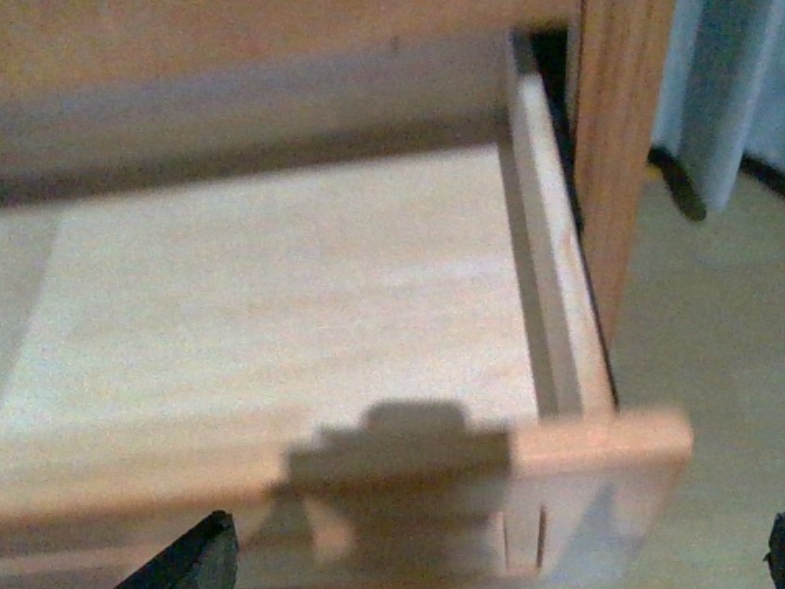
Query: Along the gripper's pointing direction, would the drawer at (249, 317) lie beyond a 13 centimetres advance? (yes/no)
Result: Yes.
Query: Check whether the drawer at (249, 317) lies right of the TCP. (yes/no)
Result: No.
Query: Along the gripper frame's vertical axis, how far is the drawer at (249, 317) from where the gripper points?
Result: 7.5 centimetres down.
